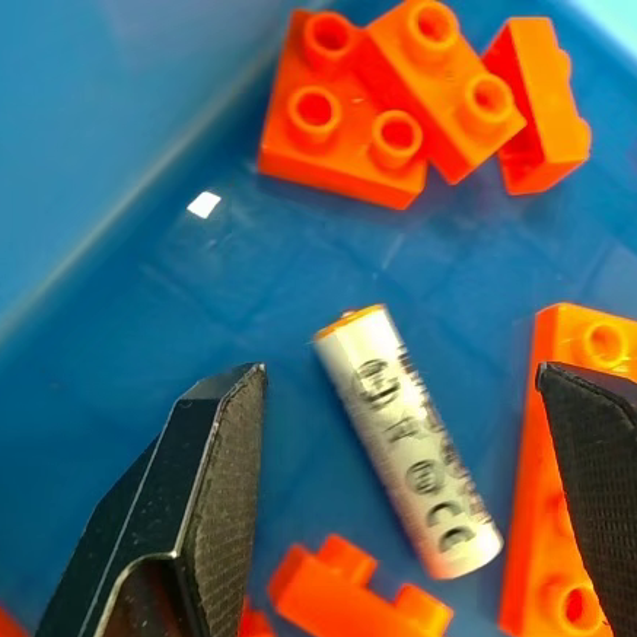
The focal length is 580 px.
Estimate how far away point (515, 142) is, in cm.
12.4
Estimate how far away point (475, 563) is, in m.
0.101
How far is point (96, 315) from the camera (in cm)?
10.3
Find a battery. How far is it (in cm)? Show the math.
Location: (407, 443)
Endpoints: (344, 316), (472, 571)
Size in pixels = √((472 − 344)² + (571 − 316)²) = 285 px
True size ≈ 5.1 cm
Depth = focal length × true size ÷ size in pixels = 580 × 5.1 ÷ 285 = 10.4 cm
